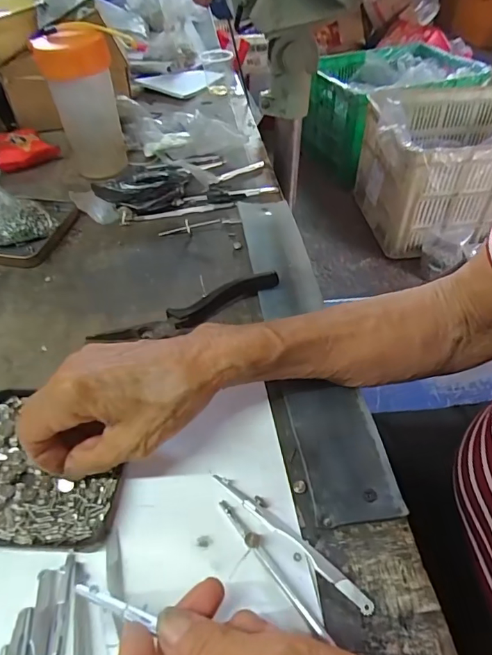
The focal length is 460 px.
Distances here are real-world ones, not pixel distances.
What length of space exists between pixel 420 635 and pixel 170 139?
506 millimetres

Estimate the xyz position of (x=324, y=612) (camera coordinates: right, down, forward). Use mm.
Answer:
(38, 138, 222)

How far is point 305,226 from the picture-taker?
1.62 m

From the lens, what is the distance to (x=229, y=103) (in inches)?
29.14

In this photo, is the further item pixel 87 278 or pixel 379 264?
pixel 379 264

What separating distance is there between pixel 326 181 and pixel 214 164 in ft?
4.01

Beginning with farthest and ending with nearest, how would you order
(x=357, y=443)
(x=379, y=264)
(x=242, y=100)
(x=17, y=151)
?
(x=379, y=264), (x=242, y=100), (x=17, y=151), (x=357, y=443)

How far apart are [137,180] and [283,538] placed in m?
0.37

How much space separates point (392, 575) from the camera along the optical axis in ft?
0.76

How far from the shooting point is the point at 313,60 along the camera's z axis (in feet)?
2.00

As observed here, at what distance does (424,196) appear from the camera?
136.2 centimetres

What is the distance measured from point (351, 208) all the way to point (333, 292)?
1.375 ft

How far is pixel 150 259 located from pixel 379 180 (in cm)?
137.8

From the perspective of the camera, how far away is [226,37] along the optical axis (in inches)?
87.40

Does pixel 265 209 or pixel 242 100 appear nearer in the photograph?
pixel 265 209

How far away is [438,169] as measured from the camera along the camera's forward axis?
1.30 metres

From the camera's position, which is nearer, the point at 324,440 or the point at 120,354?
the point at 120,354

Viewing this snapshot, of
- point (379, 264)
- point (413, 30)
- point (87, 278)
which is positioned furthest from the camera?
point (413, 30)

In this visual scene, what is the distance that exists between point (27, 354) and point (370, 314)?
0.826 ft

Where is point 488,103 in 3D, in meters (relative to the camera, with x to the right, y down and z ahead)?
(0.890, -0.821, 1.682)

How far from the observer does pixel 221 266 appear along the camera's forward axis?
419 mm

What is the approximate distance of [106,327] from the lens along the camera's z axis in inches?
14.37

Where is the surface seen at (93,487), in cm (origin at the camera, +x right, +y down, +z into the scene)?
(-8.7, 9.2, 26.3)
